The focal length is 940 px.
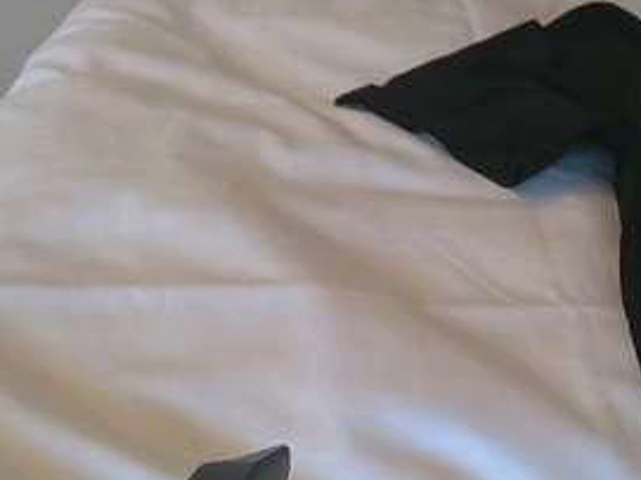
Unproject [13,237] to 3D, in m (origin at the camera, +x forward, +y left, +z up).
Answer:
(0.408, 0.125, 0.001)

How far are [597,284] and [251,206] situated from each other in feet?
0.530

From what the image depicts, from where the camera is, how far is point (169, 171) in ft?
1.513

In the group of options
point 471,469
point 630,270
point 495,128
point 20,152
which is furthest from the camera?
point 495,128

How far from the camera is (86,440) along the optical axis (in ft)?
1.009

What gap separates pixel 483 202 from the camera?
0.465 m

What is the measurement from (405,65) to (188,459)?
38.6cm

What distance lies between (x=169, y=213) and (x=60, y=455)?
150 millimetres

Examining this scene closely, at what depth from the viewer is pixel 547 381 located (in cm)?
34.9

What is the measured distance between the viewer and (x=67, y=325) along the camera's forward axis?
1.182ft

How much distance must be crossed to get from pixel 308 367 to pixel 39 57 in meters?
0.350

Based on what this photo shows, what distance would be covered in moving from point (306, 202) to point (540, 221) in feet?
0.375

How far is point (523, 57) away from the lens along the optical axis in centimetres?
61.9

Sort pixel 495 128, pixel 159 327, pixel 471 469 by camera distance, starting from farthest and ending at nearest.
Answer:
pixel 495 128 → pixel 159 327 → pixel 471 469

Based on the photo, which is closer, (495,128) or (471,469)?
(471,469)

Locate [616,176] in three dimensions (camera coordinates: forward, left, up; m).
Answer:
(0.491, -0.160, 0.035)

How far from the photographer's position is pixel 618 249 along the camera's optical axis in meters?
0.434

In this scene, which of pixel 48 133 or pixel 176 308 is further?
pixel 48 133

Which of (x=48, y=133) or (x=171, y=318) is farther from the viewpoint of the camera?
(x=48, y=133)

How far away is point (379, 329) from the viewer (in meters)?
0.368

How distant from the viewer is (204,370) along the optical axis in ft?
1.126

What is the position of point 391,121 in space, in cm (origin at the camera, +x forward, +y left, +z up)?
(54.5, -4.2, 6.9)

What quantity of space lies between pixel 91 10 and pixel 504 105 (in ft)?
1.000
